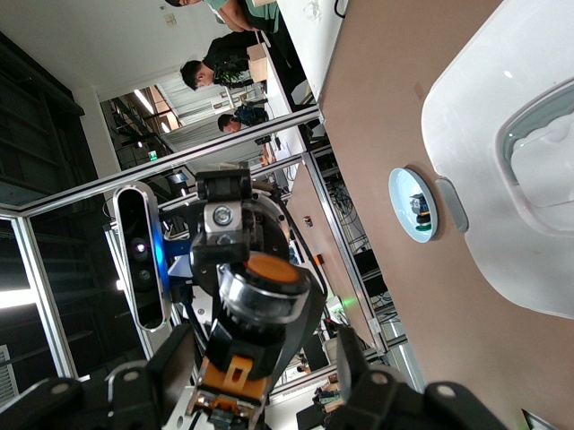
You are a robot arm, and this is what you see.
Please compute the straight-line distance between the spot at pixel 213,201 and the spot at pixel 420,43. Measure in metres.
Roughly 0.559m in a straight line.
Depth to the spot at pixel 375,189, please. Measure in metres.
Roughly 1.053m.
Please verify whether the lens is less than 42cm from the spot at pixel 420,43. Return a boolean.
False
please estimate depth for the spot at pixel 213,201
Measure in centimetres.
Close to 19.6cm.
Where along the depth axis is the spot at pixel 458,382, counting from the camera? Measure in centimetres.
Depth: 93.9cm.
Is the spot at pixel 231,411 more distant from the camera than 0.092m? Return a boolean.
True
